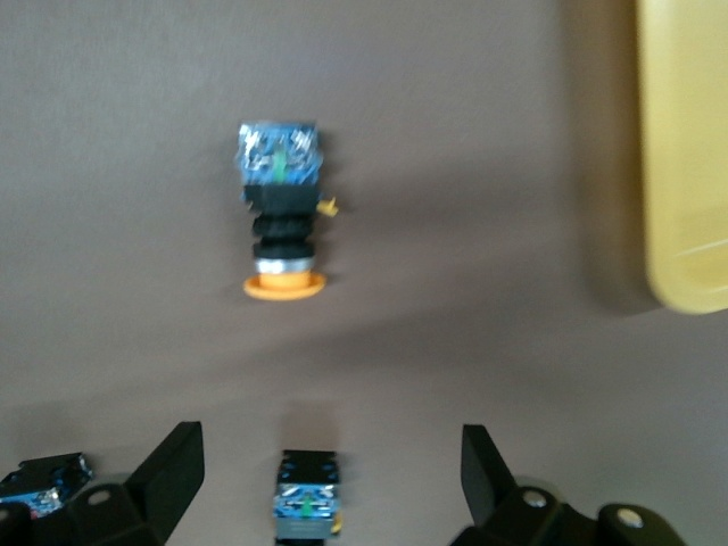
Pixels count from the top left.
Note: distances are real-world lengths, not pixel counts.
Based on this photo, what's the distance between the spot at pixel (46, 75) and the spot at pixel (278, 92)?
10 centimeters.
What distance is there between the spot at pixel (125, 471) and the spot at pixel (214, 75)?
23 centimeters.
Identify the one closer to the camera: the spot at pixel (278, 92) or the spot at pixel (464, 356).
The spot at pixel (278, 92).
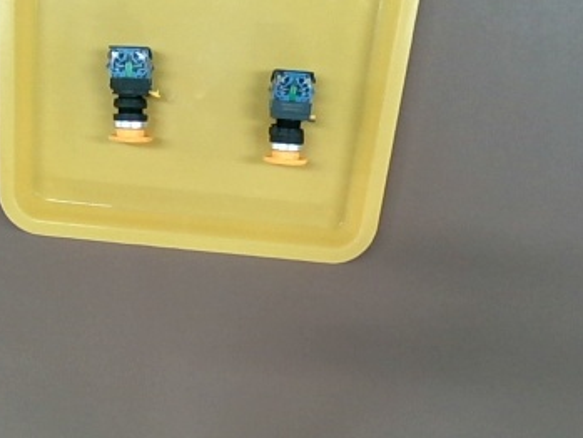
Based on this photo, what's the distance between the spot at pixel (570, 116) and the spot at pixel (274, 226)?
28 centimeters.
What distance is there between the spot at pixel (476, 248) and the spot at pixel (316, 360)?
19 centimeters.
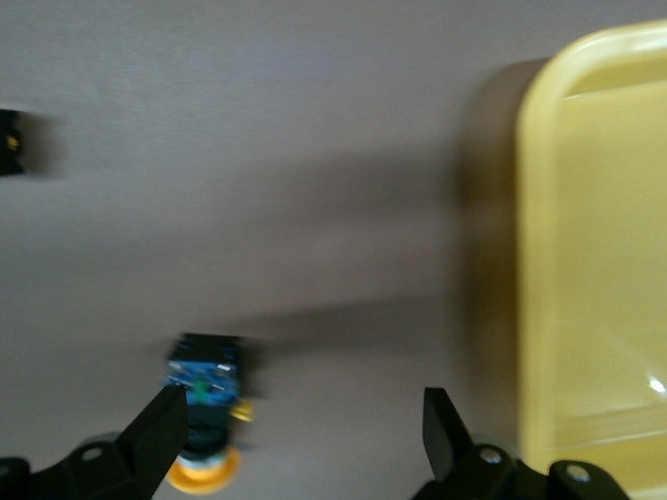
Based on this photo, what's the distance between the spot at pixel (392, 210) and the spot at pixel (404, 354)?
9 centimeters.
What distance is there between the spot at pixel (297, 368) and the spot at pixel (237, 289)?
6 centimeters.
